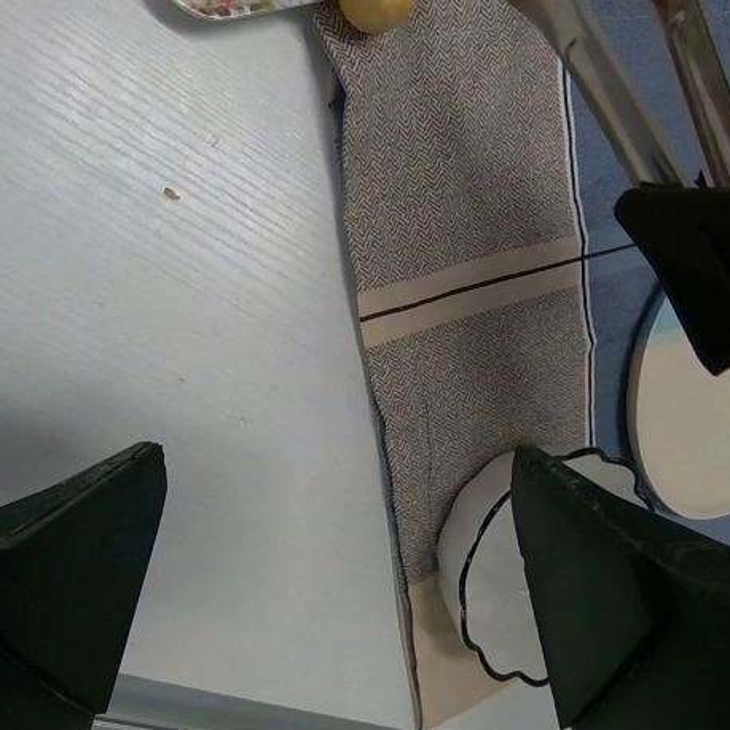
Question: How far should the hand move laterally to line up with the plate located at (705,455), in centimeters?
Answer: That's 25.2 cm to the right.

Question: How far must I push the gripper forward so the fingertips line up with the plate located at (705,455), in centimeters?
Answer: Approx. 16.5 cm.

